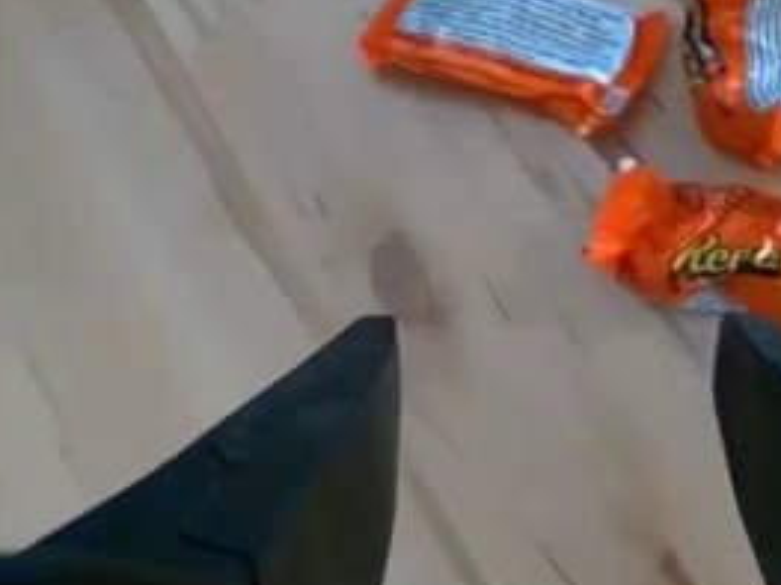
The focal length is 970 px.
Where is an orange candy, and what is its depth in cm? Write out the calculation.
Position in the image: (473, 28)
Opposite edges: (384, 8), (644, 80)
Size in the image = sqrt((644 - 384)**2 + (80 - 8)**2) = 270 px
Actual size ~ 8.0 cm
Depth = focal length * actual size / size in the image = 970 * 8.0 / 270 = 28.7 cm
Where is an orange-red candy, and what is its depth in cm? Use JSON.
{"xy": [711, 247], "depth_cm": 23.4}
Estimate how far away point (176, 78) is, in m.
0.311
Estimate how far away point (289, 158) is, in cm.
29.3
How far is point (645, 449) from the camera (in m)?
0.244
